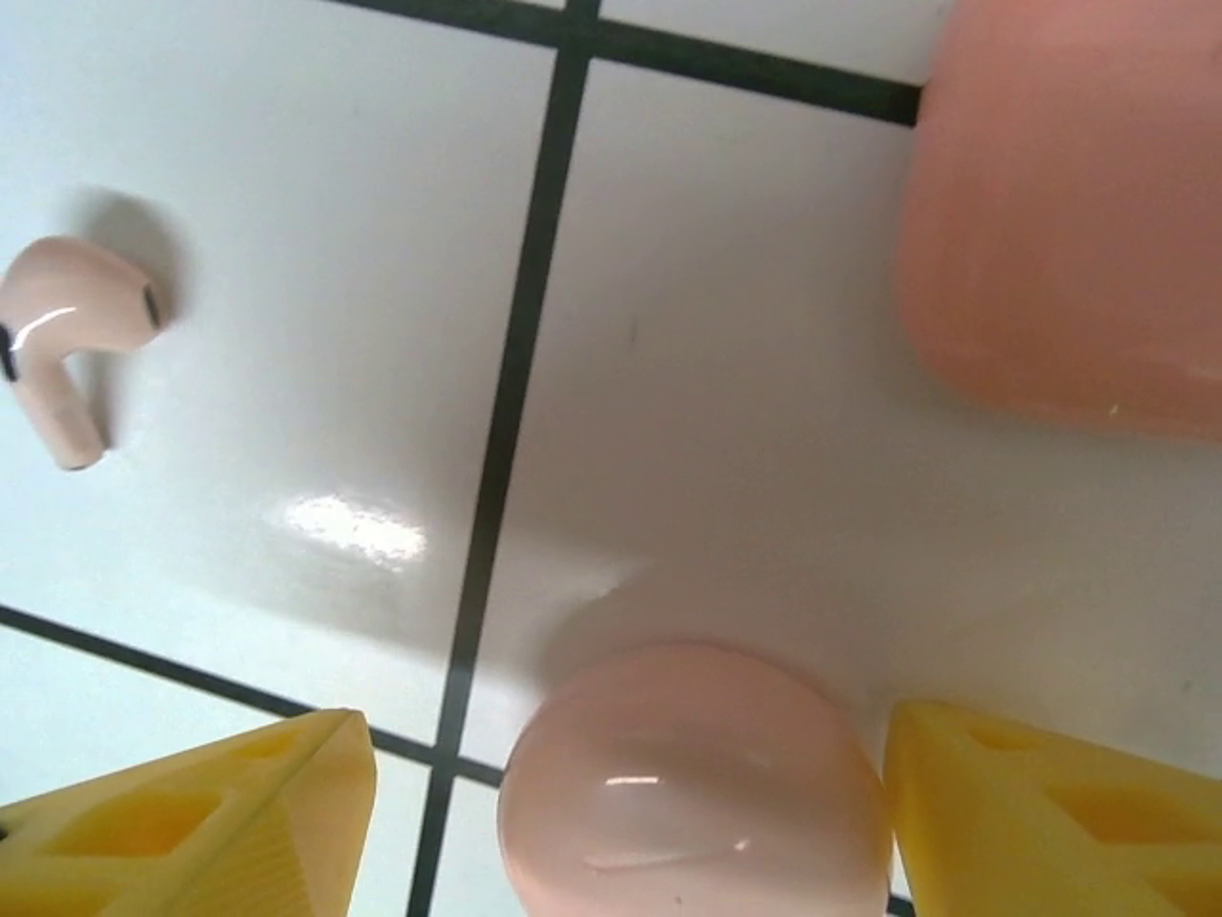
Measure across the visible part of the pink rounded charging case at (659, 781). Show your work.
Physical span ~ 4.8 cm
Edge pixels: (505, 781), (879, 781)
Span in pixels = 879 - 505 = 374 px
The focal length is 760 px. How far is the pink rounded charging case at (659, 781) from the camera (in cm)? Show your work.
Distance from the camera = focal length * physical span / span in pixels = 760 * 4.8 / 374 = 9.8 cm
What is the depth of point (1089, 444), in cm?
8.3
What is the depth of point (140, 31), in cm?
8.9
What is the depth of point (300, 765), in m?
0.076
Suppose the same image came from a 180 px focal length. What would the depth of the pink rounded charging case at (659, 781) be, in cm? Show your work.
Distance from the camera = focal length * physical span / span in pixels = 180 * 4.8 / 374 = 2.3 cm
